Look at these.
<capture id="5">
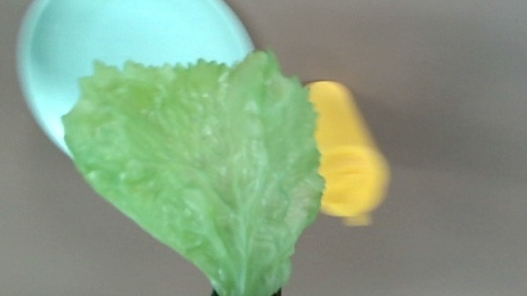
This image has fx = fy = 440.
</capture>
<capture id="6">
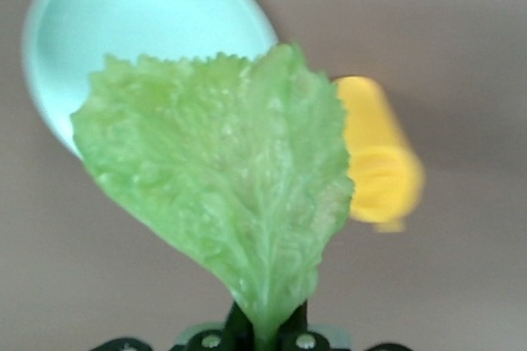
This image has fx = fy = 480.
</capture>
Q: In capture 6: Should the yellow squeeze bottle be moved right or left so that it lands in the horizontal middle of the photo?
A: left
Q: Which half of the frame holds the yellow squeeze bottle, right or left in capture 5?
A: right
